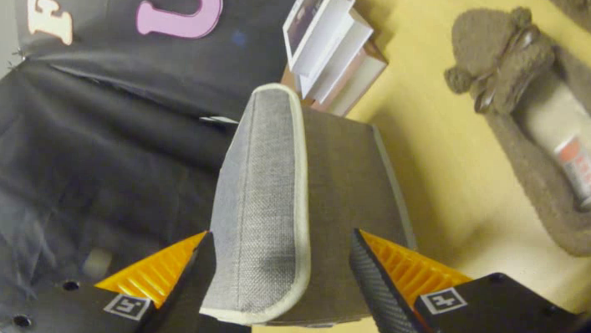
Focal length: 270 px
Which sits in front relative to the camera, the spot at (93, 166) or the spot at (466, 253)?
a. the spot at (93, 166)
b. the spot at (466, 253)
b
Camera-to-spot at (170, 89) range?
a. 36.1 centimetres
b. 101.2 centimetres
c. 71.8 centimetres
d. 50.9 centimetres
b
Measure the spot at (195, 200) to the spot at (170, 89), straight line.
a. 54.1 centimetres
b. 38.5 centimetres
a
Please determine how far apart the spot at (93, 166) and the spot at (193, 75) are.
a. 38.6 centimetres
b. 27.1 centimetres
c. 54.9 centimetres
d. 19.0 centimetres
c
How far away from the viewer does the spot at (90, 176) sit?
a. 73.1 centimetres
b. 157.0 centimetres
a
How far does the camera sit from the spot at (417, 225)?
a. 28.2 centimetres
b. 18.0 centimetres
a
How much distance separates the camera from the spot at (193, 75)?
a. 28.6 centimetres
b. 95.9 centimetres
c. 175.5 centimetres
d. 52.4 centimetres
b
